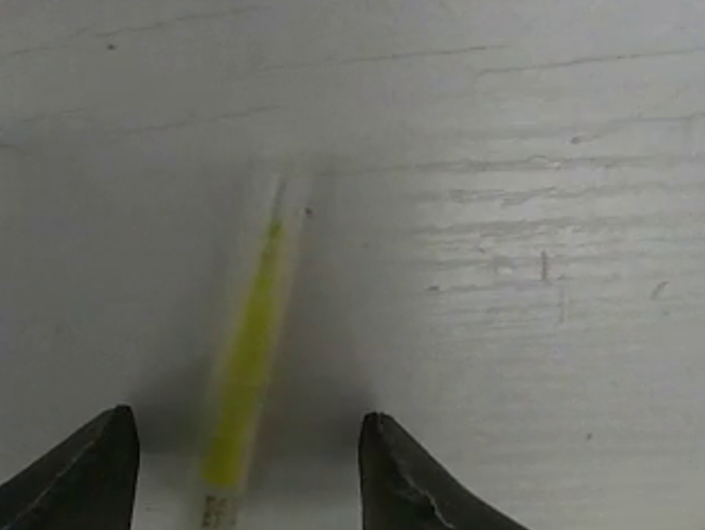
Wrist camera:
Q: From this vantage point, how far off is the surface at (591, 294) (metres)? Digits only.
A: 0.144
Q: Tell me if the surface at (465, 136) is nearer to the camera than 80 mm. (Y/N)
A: N
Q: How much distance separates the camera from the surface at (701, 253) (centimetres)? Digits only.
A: 14.3
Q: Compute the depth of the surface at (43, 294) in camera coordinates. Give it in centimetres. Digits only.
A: 13.5
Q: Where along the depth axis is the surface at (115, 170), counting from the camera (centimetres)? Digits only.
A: 12.9
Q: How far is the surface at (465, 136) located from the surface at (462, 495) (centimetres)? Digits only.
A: 5.4
